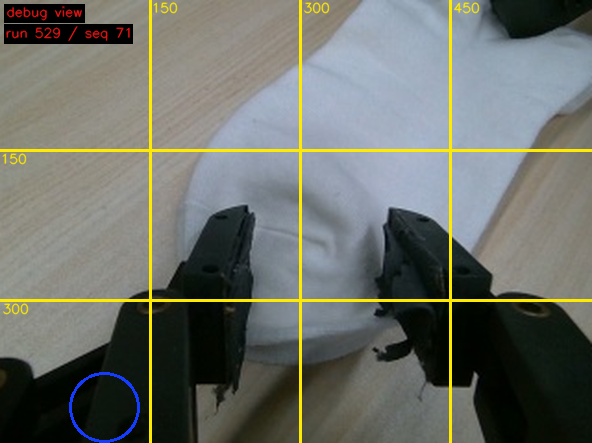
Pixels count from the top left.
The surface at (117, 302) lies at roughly 106 mm from the camera.
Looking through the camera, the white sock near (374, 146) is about 124 mm away.
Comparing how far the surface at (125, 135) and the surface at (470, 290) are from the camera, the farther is the surface at (125, 135).
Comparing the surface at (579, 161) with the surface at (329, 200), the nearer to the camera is the surface at (329, 200).
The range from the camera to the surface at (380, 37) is 152 mm.
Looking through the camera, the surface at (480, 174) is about 126 mm away.
